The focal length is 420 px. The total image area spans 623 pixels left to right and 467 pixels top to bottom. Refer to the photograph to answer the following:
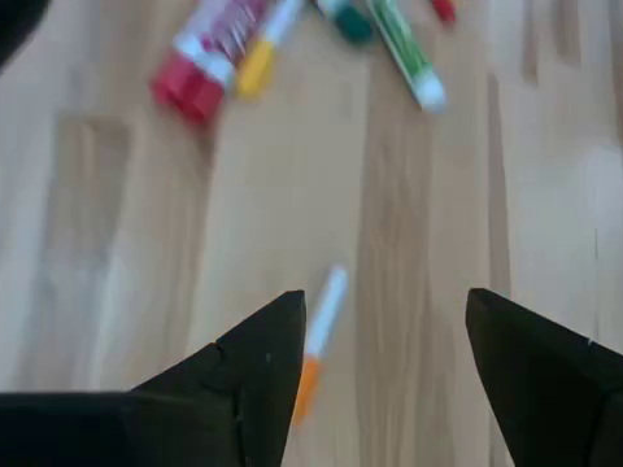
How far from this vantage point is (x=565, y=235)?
282 millimetres

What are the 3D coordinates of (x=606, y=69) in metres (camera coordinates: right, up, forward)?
(0.242, 0.135, 0.322)

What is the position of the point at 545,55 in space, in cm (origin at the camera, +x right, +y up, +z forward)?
(18.3, 14.0, 31.1)

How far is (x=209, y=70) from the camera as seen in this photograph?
24.1 centimetres

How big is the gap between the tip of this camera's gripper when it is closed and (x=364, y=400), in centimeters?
14.7

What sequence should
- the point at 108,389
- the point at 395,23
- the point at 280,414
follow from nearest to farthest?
the point at 280,414
the point at 108,389
the point at 395,23

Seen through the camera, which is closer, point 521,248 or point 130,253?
point 130,253

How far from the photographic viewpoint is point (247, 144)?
9.91 inches

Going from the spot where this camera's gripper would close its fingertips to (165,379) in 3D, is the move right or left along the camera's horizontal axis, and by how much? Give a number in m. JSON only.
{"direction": "left", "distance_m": 0.042}

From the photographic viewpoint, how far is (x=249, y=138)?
0.253 meters

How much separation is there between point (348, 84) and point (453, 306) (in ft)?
0.516

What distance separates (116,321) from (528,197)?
0.267m

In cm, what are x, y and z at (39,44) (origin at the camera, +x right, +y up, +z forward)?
(-14.6, 10.2, 24.1)

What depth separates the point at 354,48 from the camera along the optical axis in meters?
0.279

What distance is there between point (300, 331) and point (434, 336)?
0.175 meters

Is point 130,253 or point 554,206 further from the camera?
point 554,206

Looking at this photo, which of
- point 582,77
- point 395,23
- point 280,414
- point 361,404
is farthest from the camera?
point 582,77

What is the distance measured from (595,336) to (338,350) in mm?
184

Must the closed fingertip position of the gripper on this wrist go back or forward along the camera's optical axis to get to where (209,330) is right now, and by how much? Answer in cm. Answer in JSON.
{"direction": "forward", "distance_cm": 12.0}

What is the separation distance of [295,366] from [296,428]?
15.1 centimetres

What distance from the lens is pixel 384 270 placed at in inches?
9.92

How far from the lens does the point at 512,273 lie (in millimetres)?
268

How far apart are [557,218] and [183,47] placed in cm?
26.6

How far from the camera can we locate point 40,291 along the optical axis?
0.217 meters

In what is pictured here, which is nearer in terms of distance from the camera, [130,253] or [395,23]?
[130,253]

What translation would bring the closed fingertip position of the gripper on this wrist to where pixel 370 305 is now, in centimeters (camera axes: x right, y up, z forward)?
(1.4, -2.2, 13.8)

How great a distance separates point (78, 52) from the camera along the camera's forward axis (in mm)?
244
